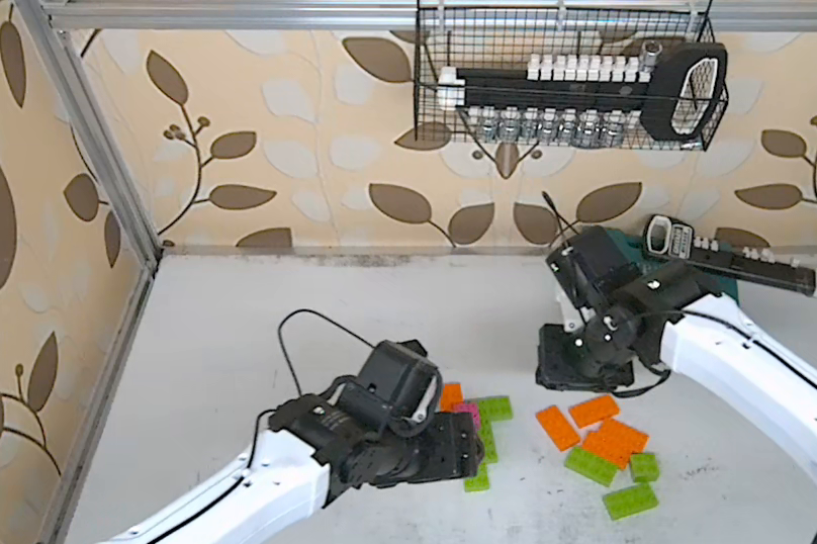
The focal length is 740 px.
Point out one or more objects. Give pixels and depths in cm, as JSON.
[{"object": "socket rail on case", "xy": [664, 237], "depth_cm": 116.1}]
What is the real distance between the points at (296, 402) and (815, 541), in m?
0.41
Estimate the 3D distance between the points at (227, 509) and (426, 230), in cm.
78.6
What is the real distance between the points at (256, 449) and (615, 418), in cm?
59.8
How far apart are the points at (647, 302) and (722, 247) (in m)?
0.61
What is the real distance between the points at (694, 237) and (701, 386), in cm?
60.5
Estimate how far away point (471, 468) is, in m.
0.74
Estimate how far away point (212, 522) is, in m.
0.49
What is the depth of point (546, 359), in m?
0.78
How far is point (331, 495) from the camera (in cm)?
58.7
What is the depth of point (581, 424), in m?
1.02
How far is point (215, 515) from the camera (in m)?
0.50
